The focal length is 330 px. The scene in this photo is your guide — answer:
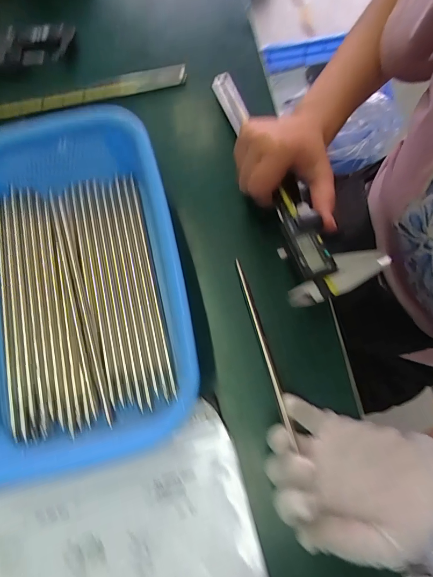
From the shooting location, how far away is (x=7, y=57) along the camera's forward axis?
40.1 cm

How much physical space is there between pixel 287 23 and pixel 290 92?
96.4 cm

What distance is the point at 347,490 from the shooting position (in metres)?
0.230

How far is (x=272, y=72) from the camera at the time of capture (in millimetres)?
819

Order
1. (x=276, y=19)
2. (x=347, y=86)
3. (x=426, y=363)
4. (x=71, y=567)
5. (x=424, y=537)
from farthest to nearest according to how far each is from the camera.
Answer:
(x=276, y=19), (x=426, y=363), (x=347, y=86), (x=71, y=567), (x=424, y=537)

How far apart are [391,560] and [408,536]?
1.8 centimetres

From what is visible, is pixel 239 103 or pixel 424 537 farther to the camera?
pixel 239 103

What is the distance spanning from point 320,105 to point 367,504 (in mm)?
336

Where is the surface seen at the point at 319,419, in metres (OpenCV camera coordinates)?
(0.083, 0.106, 0.269)

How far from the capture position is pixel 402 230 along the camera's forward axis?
0.928ft

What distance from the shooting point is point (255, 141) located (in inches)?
11.31

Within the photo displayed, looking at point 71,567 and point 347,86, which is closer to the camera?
point 71,567

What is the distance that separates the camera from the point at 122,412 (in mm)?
288

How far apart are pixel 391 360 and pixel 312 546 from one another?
0.286 m

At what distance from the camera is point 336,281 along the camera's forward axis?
261 mm

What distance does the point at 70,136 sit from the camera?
0.309m

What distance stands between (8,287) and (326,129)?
13.51 inches

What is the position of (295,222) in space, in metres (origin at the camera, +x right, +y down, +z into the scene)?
(0.066, -0.056, 0.280)

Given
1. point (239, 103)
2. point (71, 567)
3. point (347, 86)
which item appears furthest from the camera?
point (239, 103)

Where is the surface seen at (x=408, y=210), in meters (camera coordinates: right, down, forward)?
(0.154, -0.062, 0.266)

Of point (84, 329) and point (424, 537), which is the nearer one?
point (424, 537)

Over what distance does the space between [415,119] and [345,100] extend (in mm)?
407

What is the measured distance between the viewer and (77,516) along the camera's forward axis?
278 mm
